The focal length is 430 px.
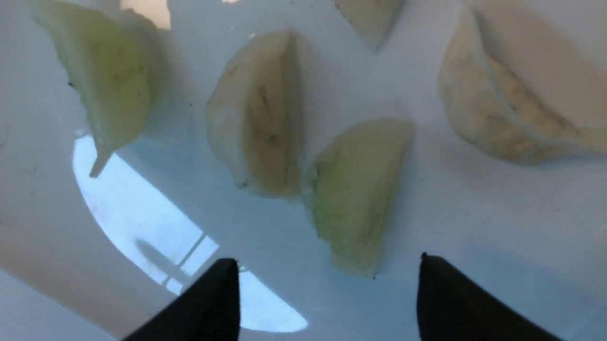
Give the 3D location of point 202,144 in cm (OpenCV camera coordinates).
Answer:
(-4.0, -1.2, 15.7)

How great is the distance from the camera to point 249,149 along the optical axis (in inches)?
5.14

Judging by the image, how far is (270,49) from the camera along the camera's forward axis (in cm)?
14.0

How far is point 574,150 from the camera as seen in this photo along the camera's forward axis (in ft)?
0.432

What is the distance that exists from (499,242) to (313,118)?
0.250 ft

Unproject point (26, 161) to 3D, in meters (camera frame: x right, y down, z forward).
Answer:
(-0.114, -0.007, 0.172)

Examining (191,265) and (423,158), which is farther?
(191,265)

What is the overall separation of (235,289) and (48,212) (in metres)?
0.106

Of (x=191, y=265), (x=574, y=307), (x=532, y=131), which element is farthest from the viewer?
(x=191, y=265)

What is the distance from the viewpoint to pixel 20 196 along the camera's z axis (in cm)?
17.7

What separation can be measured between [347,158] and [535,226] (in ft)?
0.219

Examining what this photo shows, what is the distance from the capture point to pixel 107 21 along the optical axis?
14.4 centimetres

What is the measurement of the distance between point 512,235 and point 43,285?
0.610 ft

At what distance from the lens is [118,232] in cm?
17.5

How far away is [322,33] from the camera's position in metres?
0.139

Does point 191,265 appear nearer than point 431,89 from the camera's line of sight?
No

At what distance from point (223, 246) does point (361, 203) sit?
64mm

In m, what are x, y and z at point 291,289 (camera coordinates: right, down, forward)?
(-0.008, 0.043, 0.168)

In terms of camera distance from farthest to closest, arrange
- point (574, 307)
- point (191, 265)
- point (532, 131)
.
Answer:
point (191, 265)
point (574, 307)
point (532, 131)

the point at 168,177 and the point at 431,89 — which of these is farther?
the point at 168,177

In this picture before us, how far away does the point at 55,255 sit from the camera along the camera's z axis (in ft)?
0.598

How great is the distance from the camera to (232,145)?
0.431 feet
